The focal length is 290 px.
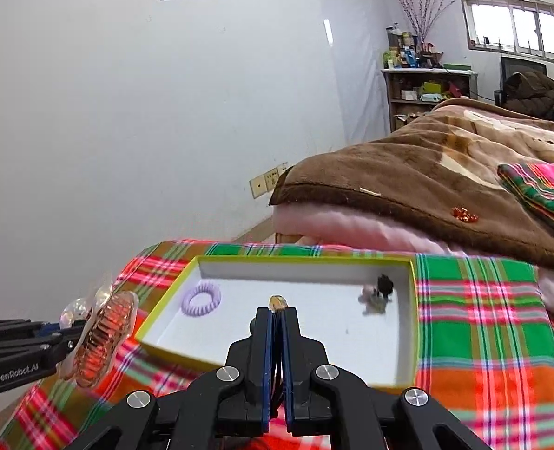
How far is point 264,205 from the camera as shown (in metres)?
1.37

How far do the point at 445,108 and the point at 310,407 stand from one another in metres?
1.50

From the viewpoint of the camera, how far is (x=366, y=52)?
172.9 cm

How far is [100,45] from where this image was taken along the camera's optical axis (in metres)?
0.68

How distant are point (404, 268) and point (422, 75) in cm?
224.3

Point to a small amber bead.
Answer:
(278, 303)

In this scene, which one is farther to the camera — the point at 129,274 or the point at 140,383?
the point at 129,274

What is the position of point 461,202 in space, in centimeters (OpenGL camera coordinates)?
(35.5, 4.9, -46.8)

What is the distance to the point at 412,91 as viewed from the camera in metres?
1.94

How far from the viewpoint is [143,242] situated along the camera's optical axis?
3.225ft

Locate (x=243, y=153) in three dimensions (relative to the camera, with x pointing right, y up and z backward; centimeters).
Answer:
(-14.6, 31.6, -122.3)

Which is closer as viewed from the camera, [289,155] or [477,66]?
[289,155]

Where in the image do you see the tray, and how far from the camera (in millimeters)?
(308, 265), 332 millimeters

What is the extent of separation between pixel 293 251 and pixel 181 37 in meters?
0.98

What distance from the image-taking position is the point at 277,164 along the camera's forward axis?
4.502ft

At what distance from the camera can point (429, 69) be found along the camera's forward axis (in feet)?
5.47

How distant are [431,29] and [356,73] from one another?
100.3 centimetres

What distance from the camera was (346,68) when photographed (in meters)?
1.59

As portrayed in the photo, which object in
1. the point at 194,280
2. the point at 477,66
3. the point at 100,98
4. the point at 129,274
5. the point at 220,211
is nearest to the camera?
the point at 194,280
